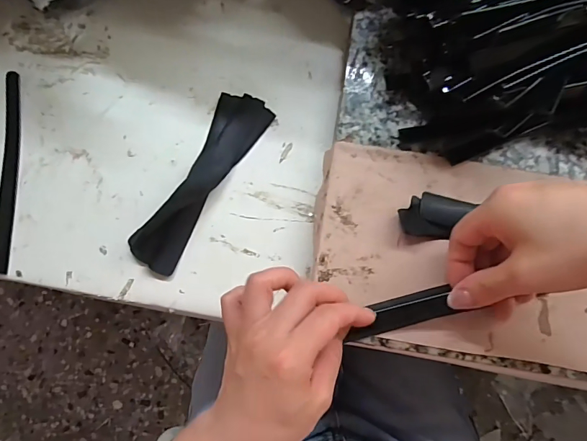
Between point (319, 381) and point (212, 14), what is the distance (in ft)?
1.084

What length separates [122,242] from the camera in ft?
1.092

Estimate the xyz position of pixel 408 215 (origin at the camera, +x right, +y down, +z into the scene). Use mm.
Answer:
(84, -3, 309)

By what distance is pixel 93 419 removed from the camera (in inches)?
36.59

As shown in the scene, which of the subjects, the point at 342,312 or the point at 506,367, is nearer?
the point at 342,312

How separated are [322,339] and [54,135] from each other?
11.49 inches

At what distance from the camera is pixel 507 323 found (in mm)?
309

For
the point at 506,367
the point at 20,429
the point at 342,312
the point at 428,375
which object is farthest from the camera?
the point at 20,429

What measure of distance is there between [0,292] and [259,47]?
39.47 inches

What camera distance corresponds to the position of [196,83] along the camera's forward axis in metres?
0.367

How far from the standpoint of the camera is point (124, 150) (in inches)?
13.76

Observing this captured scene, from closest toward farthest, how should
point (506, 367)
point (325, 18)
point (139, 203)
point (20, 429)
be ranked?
point (506, 367) → point (139, 203) → point (325, 18) → point (20, 429)

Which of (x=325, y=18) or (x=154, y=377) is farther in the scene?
(x=154, y=377)

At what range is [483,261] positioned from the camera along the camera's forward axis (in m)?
0.299

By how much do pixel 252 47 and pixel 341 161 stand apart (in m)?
0.137

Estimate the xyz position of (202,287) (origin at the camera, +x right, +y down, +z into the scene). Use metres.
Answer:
(-0.077, 0.056, 0.329)

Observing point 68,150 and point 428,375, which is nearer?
point 68,150

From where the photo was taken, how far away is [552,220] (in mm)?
230

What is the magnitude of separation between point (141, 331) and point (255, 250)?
77.7 cm

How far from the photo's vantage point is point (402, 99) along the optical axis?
0.346 meters

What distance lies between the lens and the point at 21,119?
1.151ft

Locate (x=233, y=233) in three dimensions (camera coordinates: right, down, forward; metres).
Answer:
(-0.052, 0.011, 0.341)

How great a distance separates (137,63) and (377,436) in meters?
0.423
